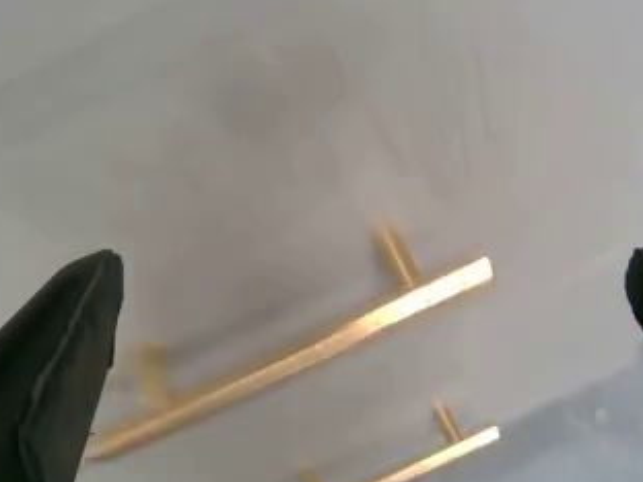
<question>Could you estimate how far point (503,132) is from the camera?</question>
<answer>22.3 cm.</answer>
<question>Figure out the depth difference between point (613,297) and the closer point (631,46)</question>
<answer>19.5 cm.</answer>
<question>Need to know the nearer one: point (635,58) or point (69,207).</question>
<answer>Point (69,207).</answer>
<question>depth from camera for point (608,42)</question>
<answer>20.6 cm.</answer>
